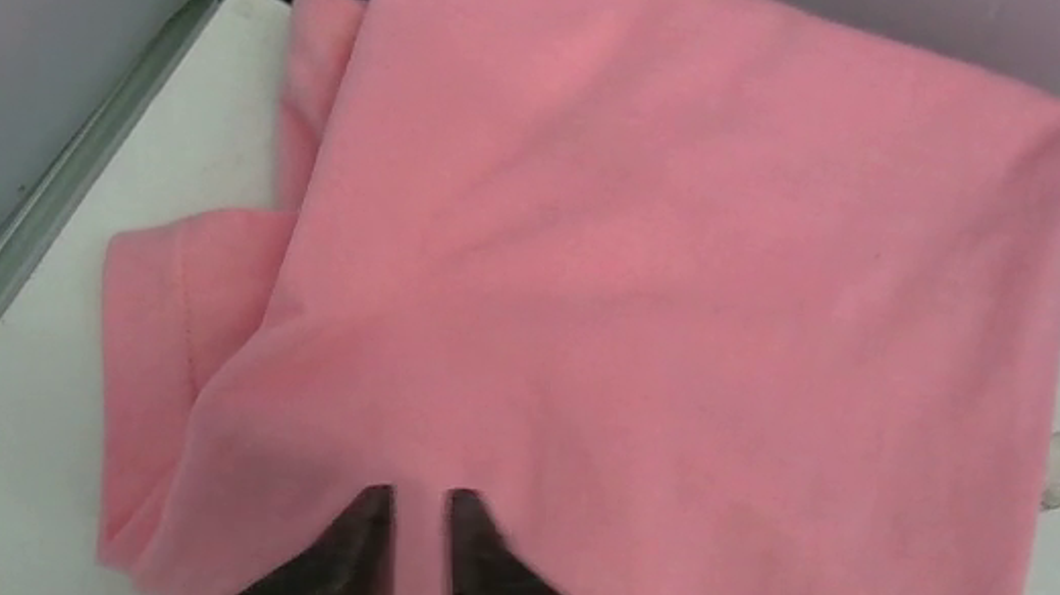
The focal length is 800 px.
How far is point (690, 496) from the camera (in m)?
0.197
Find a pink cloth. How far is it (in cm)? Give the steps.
Pixel: (673, 263)
Edges: (113, 247), (1053, 382)
Apparent size = √((1053 − 113)² + (382 − 247)²) = 950 px
Real size ≈ 24.5 cm
Depth = focal length × real size ÷ apparent size = 800 × 24.5 ÷ 950 = 20.6 cm
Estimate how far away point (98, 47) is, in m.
0.236
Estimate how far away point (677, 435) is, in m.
0.198
